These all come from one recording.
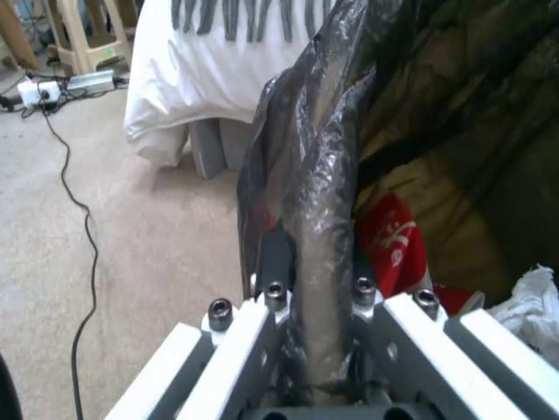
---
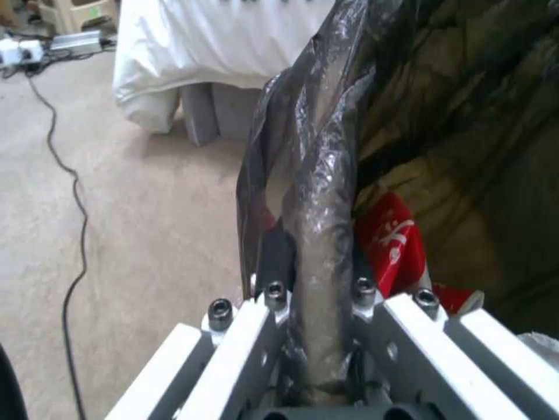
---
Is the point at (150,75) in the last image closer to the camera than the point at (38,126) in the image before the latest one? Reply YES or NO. YES
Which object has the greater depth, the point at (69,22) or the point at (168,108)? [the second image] the point at (69,22)
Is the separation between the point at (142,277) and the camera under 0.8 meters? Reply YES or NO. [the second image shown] YES
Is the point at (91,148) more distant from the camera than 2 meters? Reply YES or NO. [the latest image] NO
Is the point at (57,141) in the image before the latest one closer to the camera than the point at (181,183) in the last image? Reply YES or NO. NO
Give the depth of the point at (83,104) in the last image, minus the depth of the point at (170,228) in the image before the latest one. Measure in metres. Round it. 0.36 meters
